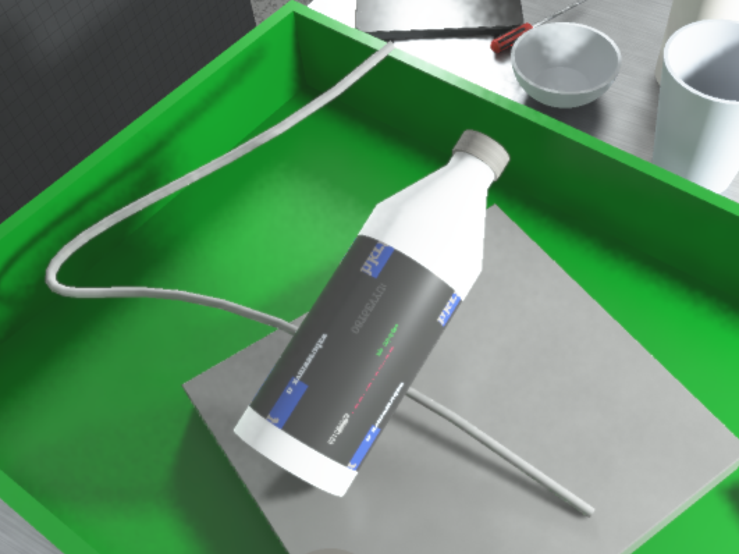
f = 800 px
What is the true 3D distance from the bowl @ (565, 63) to the phone @ (439, 9)?
(A) 132 mm
(B) 93 mm
Answer:
(A) 132 mm
I need to know which is nearer the camera, pixel (131, 86) or the bottle @ (376, 322).
(A) the bottle @ (376, 322)
(B) pixel (131, 86)
Answer:
(A) the bottle @ (376, 322)
Order pixel (70, 547) and the phone @ (439, 9) by distance to the camera: which is closest?
(A) the phone @ (439, 9)
(B) pixel (70, 547)
Answer:
(B) pixel (70, 547)
Depth of the bowl @ (565, 63) from the viewer?
(A) 157 mm
(B) 258 mm
(C) 694 mm
(D) 423 mm
Answer:
(C) 694 mm
Is pixel (340, 457) nearer to the point the photo was taken from than pixel (234, 526)?
(A) Yes
(B) No
Answer:
(A) Yes
